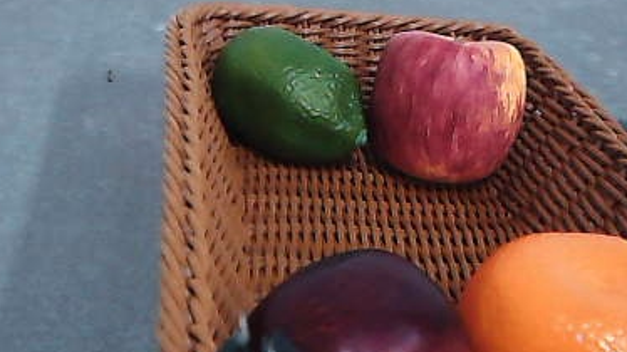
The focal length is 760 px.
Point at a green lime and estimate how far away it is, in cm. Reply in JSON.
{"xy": [289, 91], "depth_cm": 34.8}
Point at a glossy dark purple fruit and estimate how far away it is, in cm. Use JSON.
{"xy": [362, 344], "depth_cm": 20.0}
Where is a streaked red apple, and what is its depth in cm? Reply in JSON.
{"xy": [450, 104], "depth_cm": 33.5}
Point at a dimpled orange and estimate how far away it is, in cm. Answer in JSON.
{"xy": [594, 341], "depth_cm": 21.2}
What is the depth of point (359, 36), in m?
0.413
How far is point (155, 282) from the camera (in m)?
0.310
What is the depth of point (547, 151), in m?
0.357
